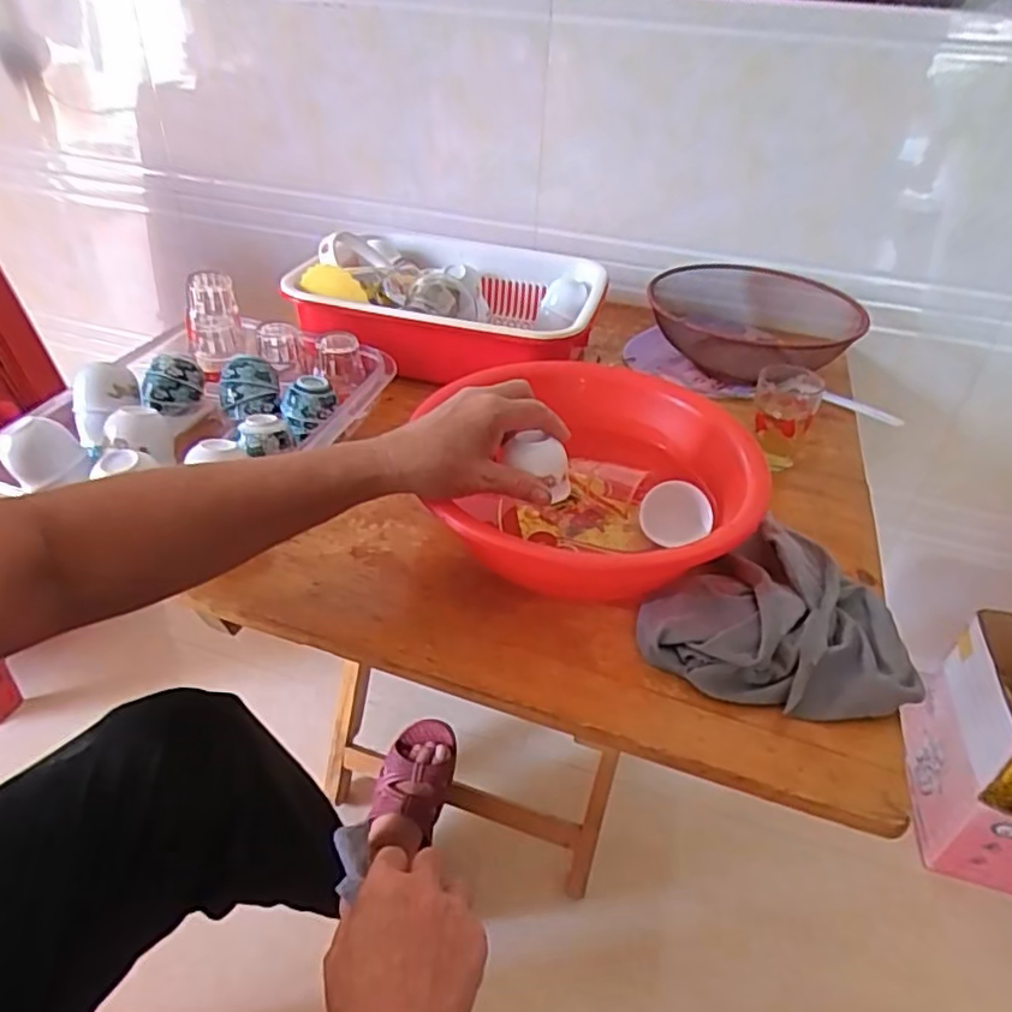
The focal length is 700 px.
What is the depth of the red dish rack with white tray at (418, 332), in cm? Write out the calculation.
Edges: (279, 282), (591, 330)
Actual size ≈ 35.8 cm
Apparent size = √((591 − 279)² + (330 − 282)²) = 316 px
Distance from the camera = focal length × actual size / apparent size = 700 × 35.8 / 316 = 79.3 cm
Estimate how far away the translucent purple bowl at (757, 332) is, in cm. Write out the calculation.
Edges: (648, 298), (869, 329)
Actual size ≈ 27.1 cm
Apparent size = √((869 − 648)² + (329 − 298)²) = 223 px
Distance from the camera = focal length × actual size / apparent size = 700 × 27.1 / 223 = 85.1 cm
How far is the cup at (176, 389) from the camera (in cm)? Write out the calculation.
Edges: (141, 385), (205, 385)
Actual size ≈ 5.9 cm
Apparent size = 205 − 141 = 64 px
Distance from the camera = focal length × actual size / apparent size = 700 × 5.9 / 64 = 64.5 cm
